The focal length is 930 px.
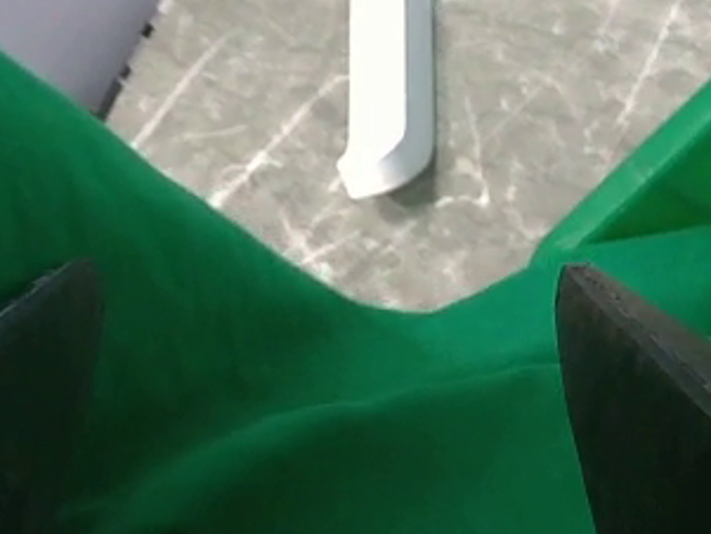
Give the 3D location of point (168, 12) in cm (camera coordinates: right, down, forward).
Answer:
(-10.7, -14.5, 51.8)

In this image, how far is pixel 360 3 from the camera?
0.381 meters

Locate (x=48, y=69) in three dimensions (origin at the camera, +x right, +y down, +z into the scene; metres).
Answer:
(-0.187, -0.120, 0.554)

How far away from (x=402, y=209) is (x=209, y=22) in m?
0.184

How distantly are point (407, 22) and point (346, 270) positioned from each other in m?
0.106

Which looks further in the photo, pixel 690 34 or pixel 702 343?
pixel 690 34

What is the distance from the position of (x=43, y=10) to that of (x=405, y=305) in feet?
1.010

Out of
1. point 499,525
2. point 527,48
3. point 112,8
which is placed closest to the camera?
point 499,525

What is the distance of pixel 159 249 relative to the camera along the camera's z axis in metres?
0.145

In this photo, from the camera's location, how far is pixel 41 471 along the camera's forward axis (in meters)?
0.124

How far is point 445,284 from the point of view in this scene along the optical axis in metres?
0.357

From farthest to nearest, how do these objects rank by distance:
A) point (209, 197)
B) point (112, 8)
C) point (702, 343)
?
point (112, 8) → point (209, 197) → point (702, 343)

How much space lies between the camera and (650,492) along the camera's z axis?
10.5 centimetres

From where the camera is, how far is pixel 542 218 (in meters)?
0.332

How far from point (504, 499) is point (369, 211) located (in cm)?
23.2

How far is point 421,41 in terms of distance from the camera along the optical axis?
37.2 cm

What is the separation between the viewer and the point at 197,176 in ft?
1.550

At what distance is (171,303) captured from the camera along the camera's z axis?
0.480ft

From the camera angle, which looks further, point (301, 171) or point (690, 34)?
point (301, 171)

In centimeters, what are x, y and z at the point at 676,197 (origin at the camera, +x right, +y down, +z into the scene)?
(8.6, -1.9, 24.7)

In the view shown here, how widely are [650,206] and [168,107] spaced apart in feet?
1.048
